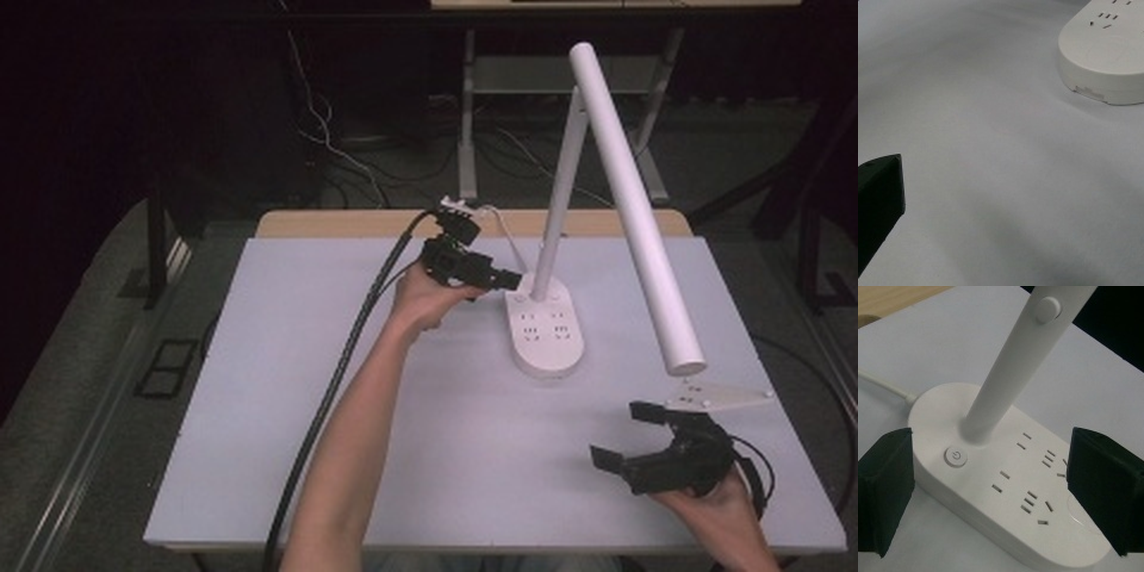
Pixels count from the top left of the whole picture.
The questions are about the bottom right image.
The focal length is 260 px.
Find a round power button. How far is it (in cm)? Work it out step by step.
Position in the image: (953, 457)
Edge pixels: (946, 450), (963, 464)
Apparent size = √((963 - 946)² + (464 - 450)²) = 22 px
Actual size ≈ 1.5 cm
Distance = focal length × actual size / apparent size = 260 × 1.5 / 22 = 17.7 cm
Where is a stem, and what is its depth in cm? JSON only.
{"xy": [1013, 376], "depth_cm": 13.7}
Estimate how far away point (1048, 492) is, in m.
0.190
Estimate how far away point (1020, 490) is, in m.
0.184
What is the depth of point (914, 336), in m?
0.281
